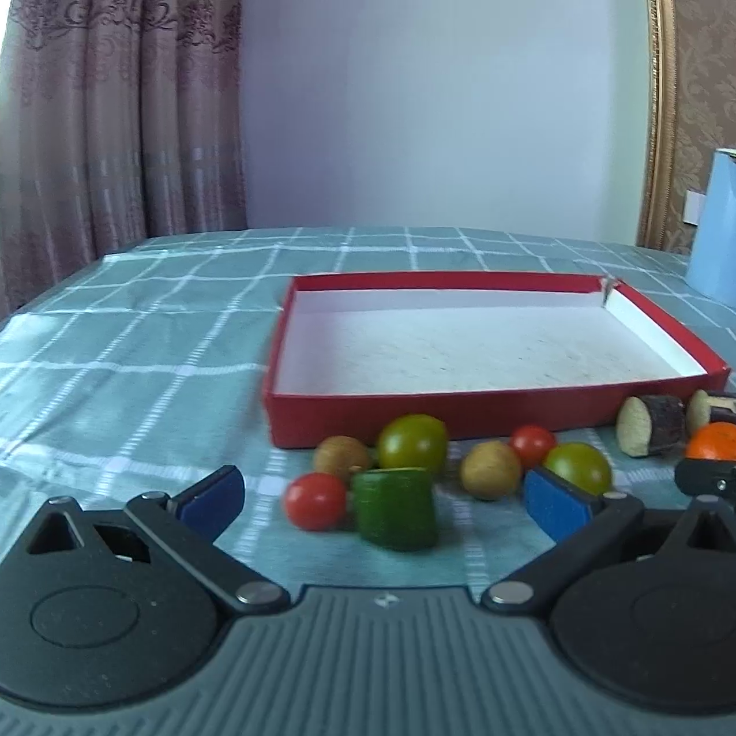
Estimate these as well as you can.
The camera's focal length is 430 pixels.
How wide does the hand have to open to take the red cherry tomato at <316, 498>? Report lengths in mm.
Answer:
28 mm
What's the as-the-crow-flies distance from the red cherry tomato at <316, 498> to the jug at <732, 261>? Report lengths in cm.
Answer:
65.5 cm
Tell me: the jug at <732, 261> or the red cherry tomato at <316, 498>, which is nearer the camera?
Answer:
the red cherry tomato
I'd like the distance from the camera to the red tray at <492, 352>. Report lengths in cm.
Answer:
33.0 cm
